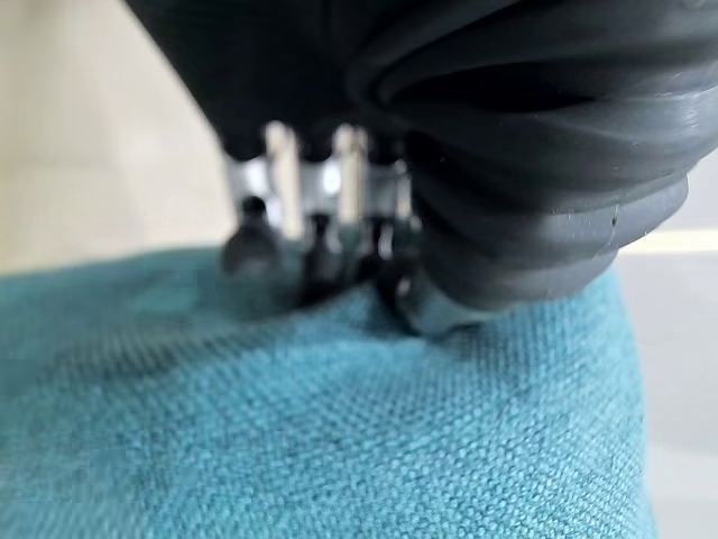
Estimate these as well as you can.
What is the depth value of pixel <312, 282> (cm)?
about 10.0 cm
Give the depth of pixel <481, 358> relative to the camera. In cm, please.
about 7.6 cm
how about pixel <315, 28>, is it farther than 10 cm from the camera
no
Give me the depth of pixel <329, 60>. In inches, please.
about 2.5 in
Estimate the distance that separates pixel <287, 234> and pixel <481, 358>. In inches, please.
about 2.7 in
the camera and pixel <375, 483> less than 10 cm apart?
yes
